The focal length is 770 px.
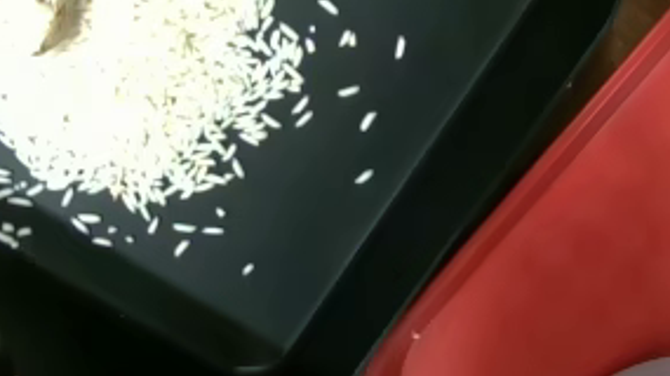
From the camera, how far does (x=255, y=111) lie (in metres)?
0.228

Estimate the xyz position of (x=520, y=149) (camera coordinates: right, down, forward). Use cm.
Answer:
(4.7, -1.0, 19.1)

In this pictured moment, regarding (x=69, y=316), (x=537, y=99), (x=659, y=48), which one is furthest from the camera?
(x=69, y=316)

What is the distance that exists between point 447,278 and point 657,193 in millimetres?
73

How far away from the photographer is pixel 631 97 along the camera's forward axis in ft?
0.744

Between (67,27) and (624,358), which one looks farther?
(624,358)

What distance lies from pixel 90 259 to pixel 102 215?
0.60 inches

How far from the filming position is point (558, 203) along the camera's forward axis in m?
0.237

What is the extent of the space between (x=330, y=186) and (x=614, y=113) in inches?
3.56

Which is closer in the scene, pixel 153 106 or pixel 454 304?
pixel 153 106

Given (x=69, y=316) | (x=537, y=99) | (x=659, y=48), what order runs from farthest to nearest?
1. (x=69, y=316)
2. (x=659, y=48)
3. (x=537, y=99)

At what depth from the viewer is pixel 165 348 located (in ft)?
0.813

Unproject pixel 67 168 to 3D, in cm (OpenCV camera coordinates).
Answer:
(-7.9, -0.6, 23.3)

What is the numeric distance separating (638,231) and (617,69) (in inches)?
2.10

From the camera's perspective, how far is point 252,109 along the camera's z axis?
0.228 m

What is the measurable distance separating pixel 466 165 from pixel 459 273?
1.58 inches

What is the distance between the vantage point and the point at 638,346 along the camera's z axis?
25.1 cm

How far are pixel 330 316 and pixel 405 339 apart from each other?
25mm

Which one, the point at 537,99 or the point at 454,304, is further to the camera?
the point at 454,304

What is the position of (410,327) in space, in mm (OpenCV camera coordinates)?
(24, 43, 240)

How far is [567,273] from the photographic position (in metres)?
0.244

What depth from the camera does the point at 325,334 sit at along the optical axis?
241mm

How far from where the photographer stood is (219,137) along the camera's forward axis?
0.230m
